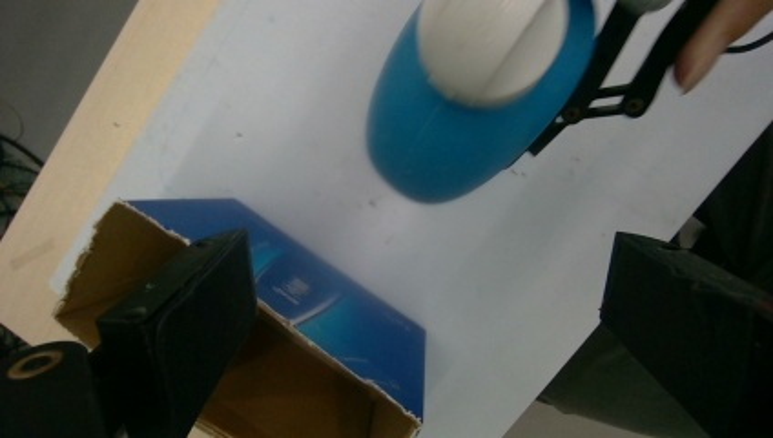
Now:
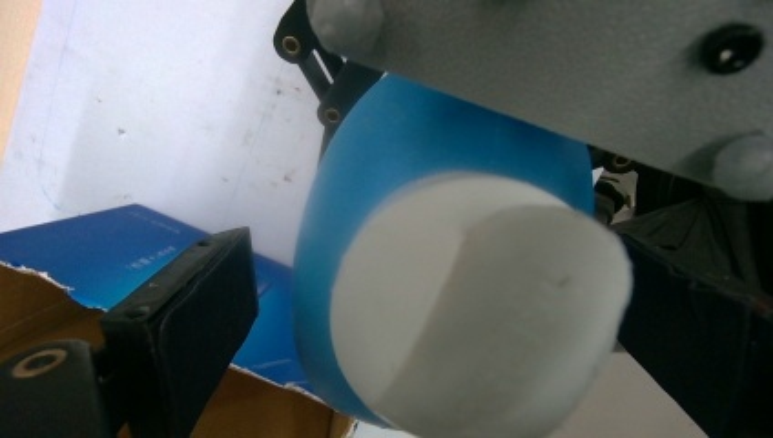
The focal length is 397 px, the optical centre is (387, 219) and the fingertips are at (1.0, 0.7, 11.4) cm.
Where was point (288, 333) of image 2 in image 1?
[366, 339]
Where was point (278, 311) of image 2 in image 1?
[354, 321]
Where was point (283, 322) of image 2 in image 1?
[358, 328]
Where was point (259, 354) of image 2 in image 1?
[344, 349]
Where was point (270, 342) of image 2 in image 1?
[352, 341]
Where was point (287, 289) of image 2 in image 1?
[361, 307]
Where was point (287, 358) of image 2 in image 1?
[365, 358]
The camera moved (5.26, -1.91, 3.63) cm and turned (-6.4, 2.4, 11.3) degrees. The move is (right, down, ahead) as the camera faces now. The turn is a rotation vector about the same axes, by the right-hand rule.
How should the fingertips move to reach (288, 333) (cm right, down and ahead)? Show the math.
Match in image 1: (366, 339)
Lens distortion: small
Without the rotation = (366, 339) rotated by (6.4, -2.4, -11.3) degrees = (369, 296)
Shift in x = 369 - 288 = 81 px
Pixels from centre = 369 - 387 = -18 px
Depth = (focal length * move right - pixels from centre * move ahead) / shift = (397 * 5.26 - (-18) * 3.63) / 81 = (2088.22 - (-65.34)) / 81 = 2153.56 / 81 = 26.6 cm
Right of the camera = (x - centre x) * depth / focal length = (288 - 387) * 26.6 / 397 = -6.6 cm
Down from the camera = (y - centre y) * depth / focal length = (333 - 219) * 26.6 / 397 = 7.6 cm
Offset = (right, down, depth) - fingertips = (-6.6, 7.6, 26.6) - (1.0, 0.7, 11.4) = (-7.6, 6.9, 15.2) cm
Is that point where the fingertips would close? no
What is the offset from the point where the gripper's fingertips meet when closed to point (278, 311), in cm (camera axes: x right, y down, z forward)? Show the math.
Match in image 1: (354, 321)
Lens distortion: small
Without the rotation = (354, 321) rotated by (6.4, -2.4, -11.3) degrees = (354, 281)
Shift in x = 354 - 278 = 76 px
Pixels from centre = 354 - 387 = -33 px
Depth = (focal length * move right - pixels from centre * move ahead) / shift = (397 * 5.26 - (-33) * 3.63) / 76 = (2088.22 - (-119.79)) / 76 = 2208.01 / 76 = 29.1 cm
Right of the camera = (x - centre x) * depth / focal length = (278 - 387) * 29.1 / 397 = -8.0 cm
Down from the camera = (y - centre y) * depth / focal length = (311 - 219) * 29.1 / 397 = 6.7 cm
Offset = (right, down, depth) - fingertips = (-8.0, 6.7, 29.1) - (1.0, 0.7, 11.4) = (-9.0, 6.0, 17.7) cm
Is that point where the fingertips would close? no
